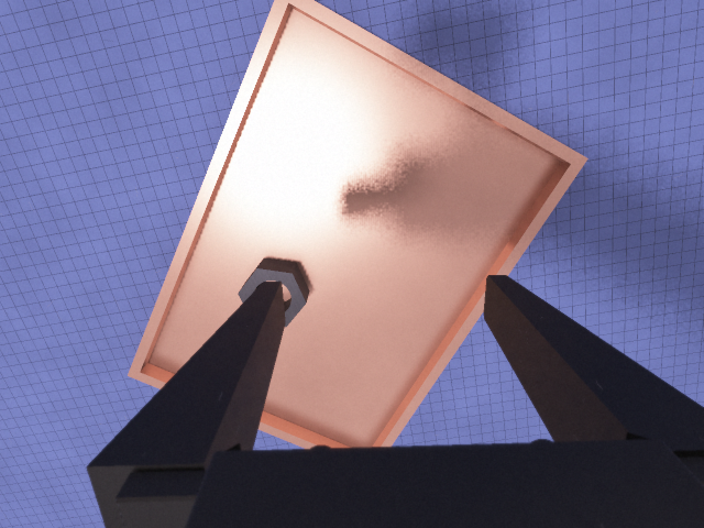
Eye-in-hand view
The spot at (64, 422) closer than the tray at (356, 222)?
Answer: no
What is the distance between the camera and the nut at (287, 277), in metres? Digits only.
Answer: 0.273
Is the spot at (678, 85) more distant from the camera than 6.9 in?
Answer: yes
